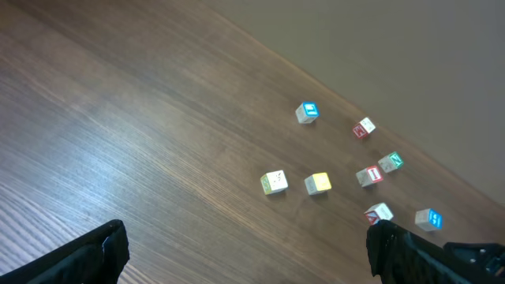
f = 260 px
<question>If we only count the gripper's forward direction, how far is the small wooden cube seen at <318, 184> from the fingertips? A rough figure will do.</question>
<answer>29 centimetres</answer>
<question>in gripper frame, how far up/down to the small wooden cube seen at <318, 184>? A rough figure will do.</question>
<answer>down by 18 centimetres</answer>
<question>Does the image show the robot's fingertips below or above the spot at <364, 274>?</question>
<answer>above</answer>
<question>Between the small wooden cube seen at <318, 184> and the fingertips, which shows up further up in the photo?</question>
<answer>the small wooden cube seen at <318, 184></answer>
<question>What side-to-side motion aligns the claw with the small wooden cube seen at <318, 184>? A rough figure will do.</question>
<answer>right by 11 centimetres</answer>
